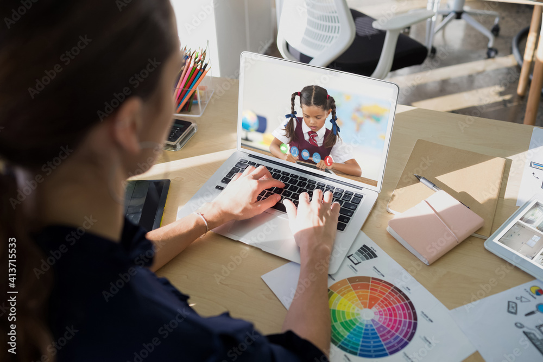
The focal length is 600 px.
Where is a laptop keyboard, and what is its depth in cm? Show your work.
Pixel: (297, 189)
Opposite edges: (229, 171), (357, 206)
Size in pixels = √((357 - 229)² + (206 - 171)²) = 133 px
True size ≈ 26.5 cm
Distance = focal length · true size / size in pixels = 600 · 26.5 / 133 = 119.5 cm
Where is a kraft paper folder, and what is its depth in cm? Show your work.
Pixel: (452, 179)
Opposite edges: (402, 173), (499, 186)
Size in pixels = √((499 - 402)² + (186 - 173)²) = 98 px
True size ≈ 20.0 cm
Distance = focal length · true size / size in pixels = 600 · 20.0 / 98 = 122.4 cm
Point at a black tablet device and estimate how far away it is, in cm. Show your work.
Pixel: (146, 202)
Opposite edges: (141, 227), (150, 179)
Size in pixels = √((150 - 141)² + (227 - 179)²) = 49 px
True size ≈ 9.6 cm
Distance = focal length · true size / size in pixels = 600 · 9.6 / 49 = 117.6 cm
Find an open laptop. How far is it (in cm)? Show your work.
Pixel: (302, 176)
Opposite edges: (255, 246), (345, 73)
Size in pixels = √((345 - 255)² + (246 - 73)²) = 195 px
True size ≈ 38.3 cm
Distance = focal length · true size / size in pixels = 600 · 38.3 / 195 = 117.8 cm
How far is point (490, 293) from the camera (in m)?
1.010
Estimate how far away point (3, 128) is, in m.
0.730
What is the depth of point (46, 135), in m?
0.735
